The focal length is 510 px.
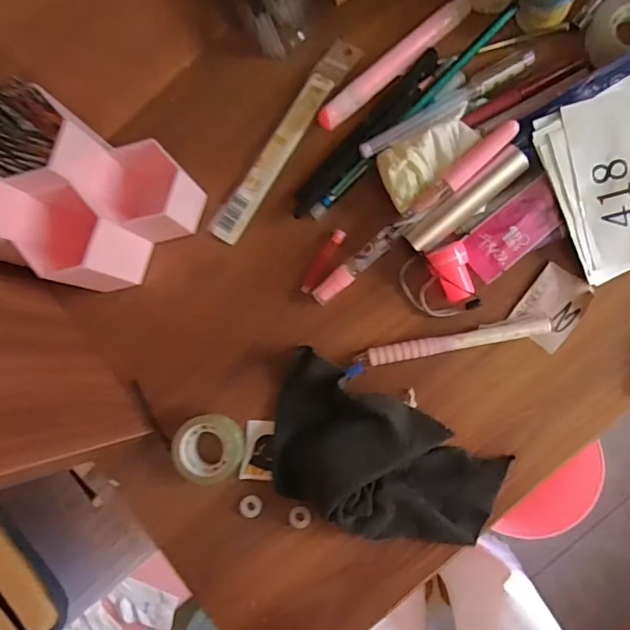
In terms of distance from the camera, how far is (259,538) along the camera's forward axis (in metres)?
0.36

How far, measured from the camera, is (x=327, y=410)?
0.35 m

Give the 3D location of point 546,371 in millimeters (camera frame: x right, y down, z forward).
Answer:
(157, 39, 350)

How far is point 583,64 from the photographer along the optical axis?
0.36 m

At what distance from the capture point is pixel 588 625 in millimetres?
1038

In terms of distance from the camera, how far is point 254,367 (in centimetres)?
37.8

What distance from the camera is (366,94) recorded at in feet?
1.22

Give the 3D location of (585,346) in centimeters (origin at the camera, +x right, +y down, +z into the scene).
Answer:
(18.2, 2.1, 34.6)

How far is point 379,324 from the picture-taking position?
373 millimetres

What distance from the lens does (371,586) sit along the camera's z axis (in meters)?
0.35

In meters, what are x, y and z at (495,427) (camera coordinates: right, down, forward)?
(0.123, 0.077, 0.350)

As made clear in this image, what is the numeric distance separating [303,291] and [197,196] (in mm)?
106

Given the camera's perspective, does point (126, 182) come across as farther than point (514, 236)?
Yes

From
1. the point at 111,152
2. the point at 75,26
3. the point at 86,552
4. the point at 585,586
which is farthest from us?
the point at 585,586

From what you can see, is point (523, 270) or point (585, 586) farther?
point (585, 586)

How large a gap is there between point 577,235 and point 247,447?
10.57 inches

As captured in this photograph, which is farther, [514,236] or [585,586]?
[585,586]

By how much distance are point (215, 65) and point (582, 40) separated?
27.4cm

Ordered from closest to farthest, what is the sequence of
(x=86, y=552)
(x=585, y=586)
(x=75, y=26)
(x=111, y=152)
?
(x=75, y=26)
(x=111, y=152)
(x=86, y=552)
(x=585, y=586)

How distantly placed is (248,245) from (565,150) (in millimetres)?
226

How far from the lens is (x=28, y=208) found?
33.2cm

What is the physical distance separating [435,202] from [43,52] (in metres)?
0.27

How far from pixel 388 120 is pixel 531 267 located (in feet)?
0.47
